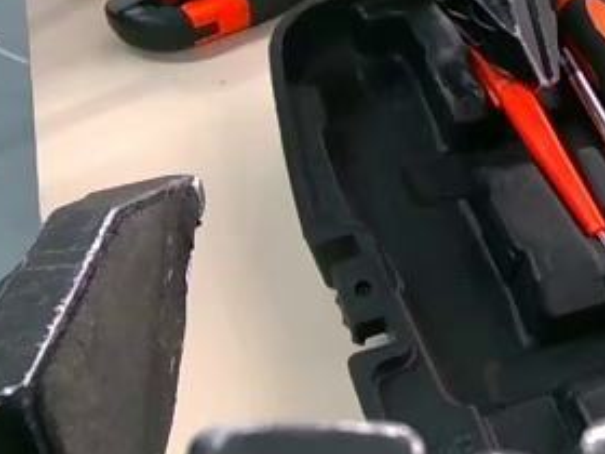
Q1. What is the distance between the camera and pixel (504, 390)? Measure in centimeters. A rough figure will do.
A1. 22 cm

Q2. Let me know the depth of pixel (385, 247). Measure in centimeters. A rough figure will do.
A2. 25 cm

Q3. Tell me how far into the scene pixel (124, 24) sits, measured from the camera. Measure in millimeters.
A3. 315 mm

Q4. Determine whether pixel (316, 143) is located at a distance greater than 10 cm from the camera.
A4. yep

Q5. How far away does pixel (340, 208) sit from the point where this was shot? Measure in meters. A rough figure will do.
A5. 0.23 m

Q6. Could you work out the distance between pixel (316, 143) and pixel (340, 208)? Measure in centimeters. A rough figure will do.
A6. 3 cm

